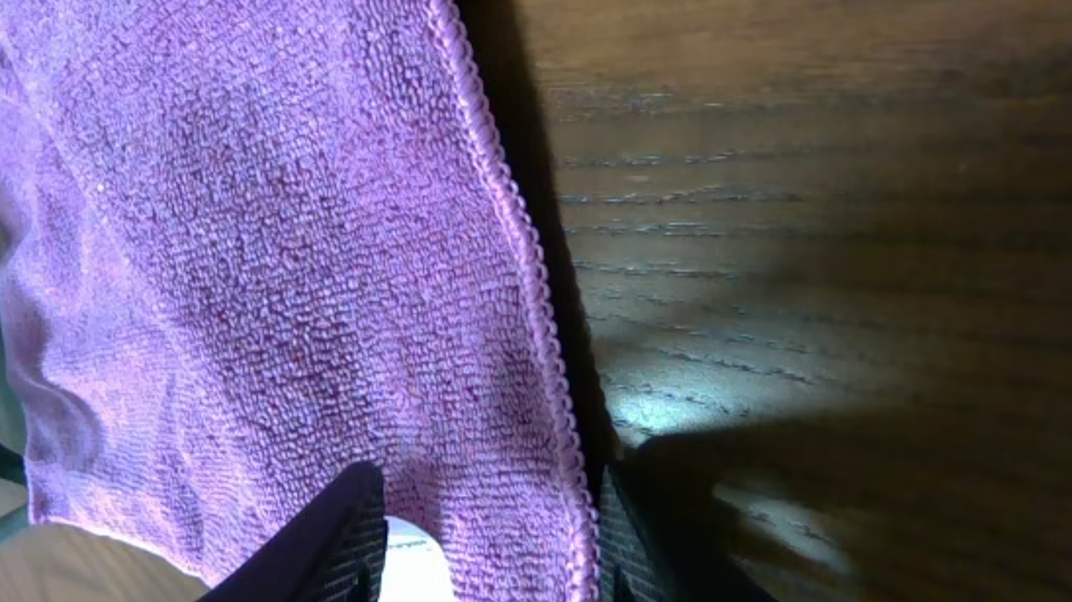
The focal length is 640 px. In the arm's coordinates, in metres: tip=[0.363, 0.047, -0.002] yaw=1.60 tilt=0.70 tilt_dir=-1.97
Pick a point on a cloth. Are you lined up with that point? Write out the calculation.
Cloth: pixel (276, 321)
Spot straight below the gripper: (517, 491)
Gap right in the image: about -0.050 m
Gap up in the image: about 0.021 m
Image right, in the arm's axes = (cos(yaw), sin(yaw)) = (cos(1.60), sin(1.60)) = (-0.029, 1.000)
Image up, in the arm's axes = (-sin(yaw), cos(yaw)) = (-1.000, -0.029)
Move = gap right * image right + gap up * image up = -0.050 * (-0.029, 1.000) + 0.021 * (-1.000, -0.029) = (-0.020, -0.051) m
Goal = tip + move = (0.363, 0.047) + (-0.020, -0.051) = (0.343, -0.004) m
Length of the move = sqrt((-0.020)^2 + (-0.051)^2) = 0.055 m
Lined up (within 0.02 m)? 0.055 >= 0.02, so no
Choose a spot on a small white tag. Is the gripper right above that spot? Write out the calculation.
Small white tag: pixel (415, 589)
Spot straight below the gripper: (517, 491)
Gap right in the image: about -0.025 m
Gap up in the image: about -0.028 m
Image right, in the arm's axes = (cos(yaw), sin(yaw)) = (cos(1.60), sin(1.60)) = (-0.029, 1.000)
Image up, in the arm's axes = (-sin(yaw), cos(yaw)) = (-1.000, -0.029)
Move = gap right * image right + gap up * image up = -0.025 * (-0.029, 1.000) + (-0.028) * (-1.000, -0.029) = (0.029, -0.024) m
Goal = tip + move = (0.363, 0.047) + (0.029, -0.024) = (0.392, 0.023) m
Length of the move = sqrt(0.029^2 + (-0.024)^2) = 0.038 m
Lined up (within 0.02 m)? 0.038 >= 0.02, so no
